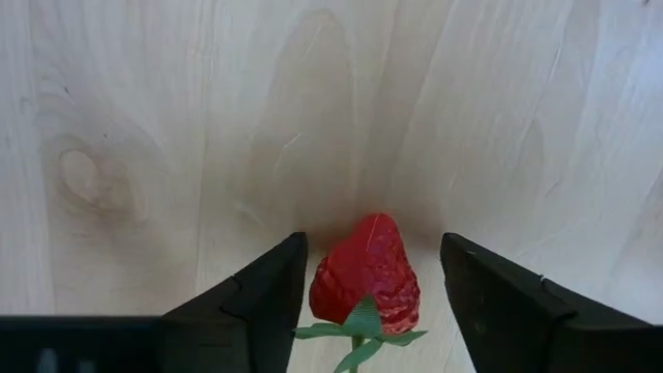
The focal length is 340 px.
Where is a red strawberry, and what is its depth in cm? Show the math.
Position in the image: (365, 268)
Edge pixels: (316, 274), (413, 274)
Size in pixels = 413 - 316 = 97 px
True size ≈ 2.8 cm
Distance = focal length × true size / size in pixels = 340 × 2.8 / 97 = 9.8 cm
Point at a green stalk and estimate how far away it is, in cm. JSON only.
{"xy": [359, 340], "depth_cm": 9.5}
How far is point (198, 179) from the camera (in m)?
0.098
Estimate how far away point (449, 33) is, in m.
0.090
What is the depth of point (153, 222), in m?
0.101
